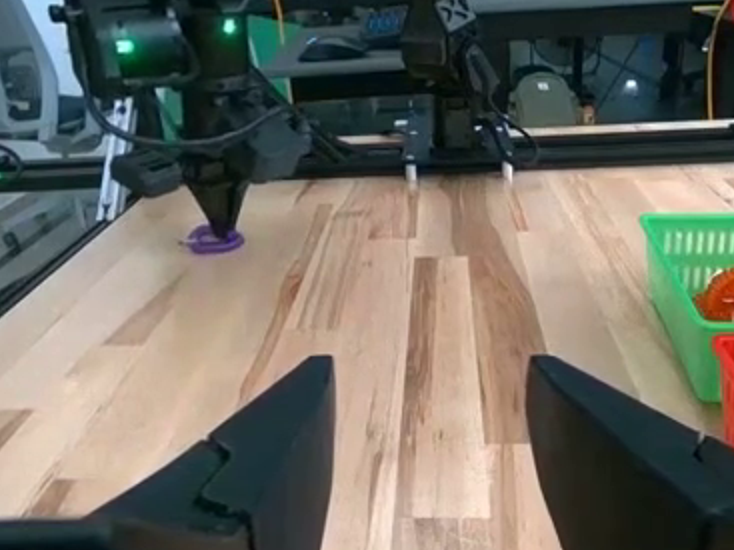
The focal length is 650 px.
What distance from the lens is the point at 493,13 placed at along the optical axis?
1033 mm

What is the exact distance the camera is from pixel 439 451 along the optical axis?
13.21 inches

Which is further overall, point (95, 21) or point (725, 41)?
point (725, 41)

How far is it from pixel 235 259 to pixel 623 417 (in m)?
0.51

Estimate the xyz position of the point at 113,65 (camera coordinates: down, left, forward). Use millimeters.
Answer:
(-146, 177, 451)

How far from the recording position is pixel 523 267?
51.6 cm

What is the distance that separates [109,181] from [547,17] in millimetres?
724

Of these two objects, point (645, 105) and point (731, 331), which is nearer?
point (731, 331)

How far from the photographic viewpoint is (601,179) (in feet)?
2.24

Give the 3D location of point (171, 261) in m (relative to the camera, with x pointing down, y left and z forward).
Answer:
(-0.013, 0.175, 0.580)

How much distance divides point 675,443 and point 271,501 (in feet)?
0.15

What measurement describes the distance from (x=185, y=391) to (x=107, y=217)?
364 mm

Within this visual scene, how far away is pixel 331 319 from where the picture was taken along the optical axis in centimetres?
46.6

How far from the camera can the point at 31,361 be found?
44.5 centimetres

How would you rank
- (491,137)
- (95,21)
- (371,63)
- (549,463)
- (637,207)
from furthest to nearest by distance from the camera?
(371,63) → (491,137) → (637,207) → (95,21) → (549,463)

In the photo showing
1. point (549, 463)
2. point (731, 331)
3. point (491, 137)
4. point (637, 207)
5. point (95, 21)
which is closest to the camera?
point (549, 463)

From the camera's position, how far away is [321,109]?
3.911 ft

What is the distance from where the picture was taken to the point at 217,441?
0.244ft

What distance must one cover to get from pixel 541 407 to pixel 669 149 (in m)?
0.71

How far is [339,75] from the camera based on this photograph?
115.3 cm

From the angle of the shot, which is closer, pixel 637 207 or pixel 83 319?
pixel 83 319

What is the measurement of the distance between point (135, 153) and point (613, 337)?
39.7 centimetres

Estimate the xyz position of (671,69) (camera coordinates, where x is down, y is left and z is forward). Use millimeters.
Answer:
(-1012, -1493, 3156)
